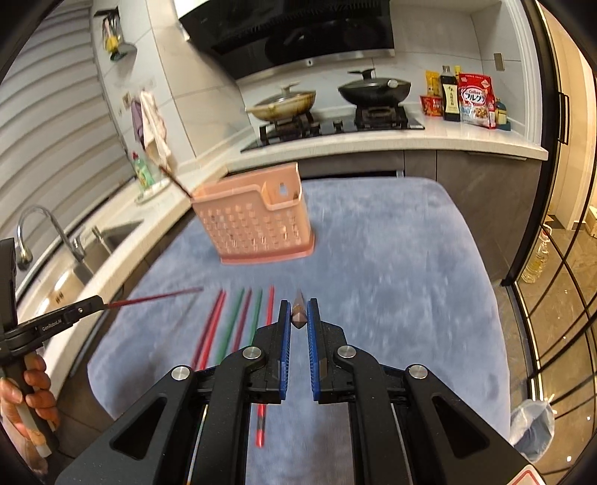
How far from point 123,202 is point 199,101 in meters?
0.630

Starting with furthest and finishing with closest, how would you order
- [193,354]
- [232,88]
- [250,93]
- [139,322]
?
[250,93] → [232,88] → [139,322] → [193,354]

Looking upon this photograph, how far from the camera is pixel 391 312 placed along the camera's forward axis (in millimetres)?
279

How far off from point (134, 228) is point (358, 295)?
690 mm

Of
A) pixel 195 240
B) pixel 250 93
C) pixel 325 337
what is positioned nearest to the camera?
pixel 325 337

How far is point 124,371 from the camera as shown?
0.279 meters

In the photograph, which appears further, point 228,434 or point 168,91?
point 168,91

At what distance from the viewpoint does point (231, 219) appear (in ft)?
1.181

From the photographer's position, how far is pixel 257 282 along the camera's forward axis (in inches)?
14.96

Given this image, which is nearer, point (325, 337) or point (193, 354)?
point (325, 337)

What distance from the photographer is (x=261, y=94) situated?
1132 millimetres

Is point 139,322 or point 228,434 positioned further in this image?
point 139,322

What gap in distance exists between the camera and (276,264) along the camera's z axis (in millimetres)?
402

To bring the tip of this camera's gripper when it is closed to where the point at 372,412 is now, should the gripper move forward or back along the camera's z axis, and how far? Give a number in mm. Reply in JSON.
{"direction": "back", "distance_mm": 83}

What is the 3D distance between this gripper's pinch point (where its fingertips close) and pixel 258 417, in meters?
0.180

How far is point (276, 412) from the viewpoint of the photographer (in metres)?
0.214

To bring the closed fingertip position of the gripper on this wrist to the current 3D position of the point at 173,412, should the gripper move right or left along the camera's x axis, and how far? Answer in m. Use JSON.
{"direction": "left", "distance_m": 0.035}

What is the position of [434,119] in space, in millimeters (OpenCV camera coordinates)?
(600, -586, 785)

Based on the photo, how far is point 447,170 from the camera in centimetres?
65.4

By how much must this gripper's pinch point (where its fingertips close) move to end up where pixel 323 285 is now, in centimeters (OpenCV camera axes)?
(3.4, 1.5, 21.4)

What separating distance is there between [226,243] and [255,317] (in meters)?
0.151

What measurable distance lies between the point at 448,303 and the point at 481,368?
0.345ft

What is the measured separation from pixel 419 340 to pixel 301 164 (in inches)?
28.03

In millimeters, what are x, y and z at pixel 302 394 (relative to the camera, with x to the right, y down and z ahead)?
(3, 163, 227)

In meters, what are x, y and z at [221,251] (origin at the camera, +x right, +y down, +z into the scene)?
(-0.148, 0.001, 0.421)

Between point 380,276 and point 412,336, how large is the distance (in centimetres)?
10.9

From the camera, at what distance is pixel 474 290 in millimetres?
259
